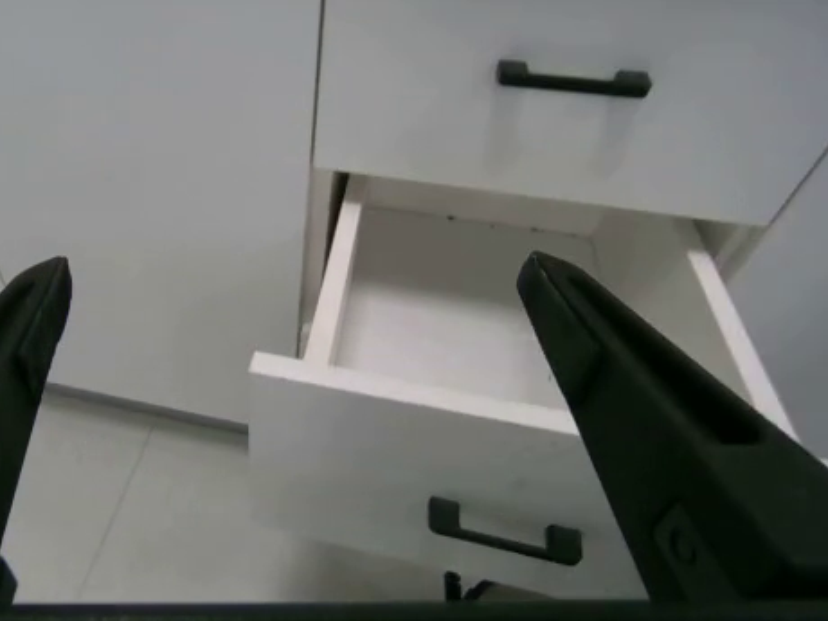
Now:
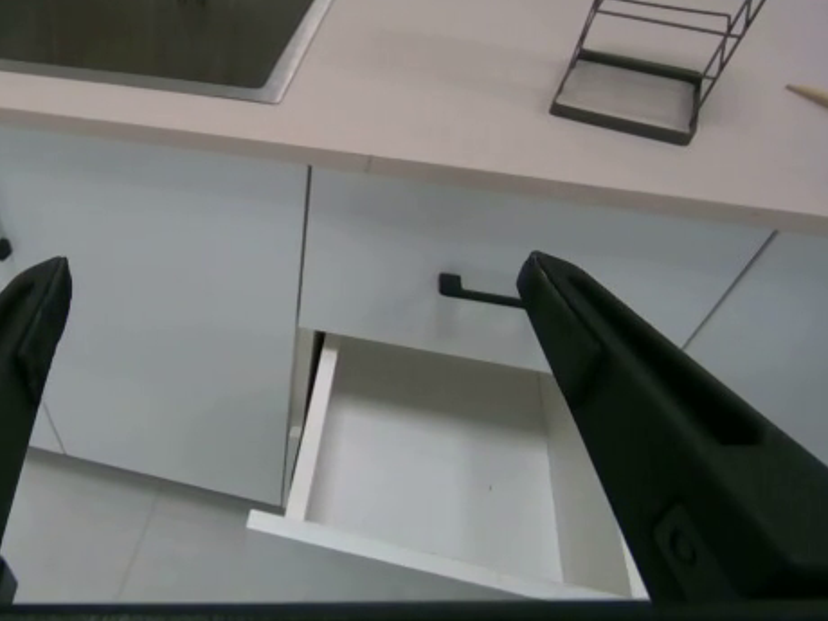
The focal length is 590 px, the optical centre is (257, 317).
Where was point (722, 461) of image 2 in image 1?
on the gripper
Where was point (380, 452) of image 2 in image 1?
[415, 343]
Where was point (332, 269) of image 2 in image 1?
[356, 68]
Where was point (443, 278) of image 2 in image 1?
[504, 65]
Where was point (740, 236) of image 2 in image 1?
out of view
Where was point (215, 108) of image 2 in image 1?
out of view
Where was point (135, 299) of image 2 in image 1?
[112, 145]
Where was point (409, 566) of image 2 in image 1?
[472, 414]
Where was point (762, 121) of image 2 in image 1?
out of view
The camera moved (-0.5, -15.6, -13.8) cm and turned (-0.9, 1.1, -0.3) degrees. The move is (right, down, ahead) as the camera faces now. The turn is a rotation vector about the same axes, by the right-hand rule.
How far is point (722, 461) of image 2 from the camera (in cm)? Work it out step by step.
In image 1: it moves with the camera, so can't triangulate
Depth ≈ 7.7 cm
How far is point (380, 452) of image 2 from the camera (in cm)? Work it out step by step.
In image 1: (415, 343)
Lens distortion: small
Corrected for the turn = (415, 343) rotated by (0.9, -1.1, 0.3) degrees = (403, 334)
Parallax in y = 334 - 452 = -118 px
Pixels from centre = 334 - 317 = 17 px
Depth = (focal length * move down - pixels from centre * move ahead) / parallax = (590 * (-15.6) - 17 * (-13.8)) / (-118) = (-9204 - (-234.6)) / (-118) = -8969.4 / (-118) = 76.0 cm
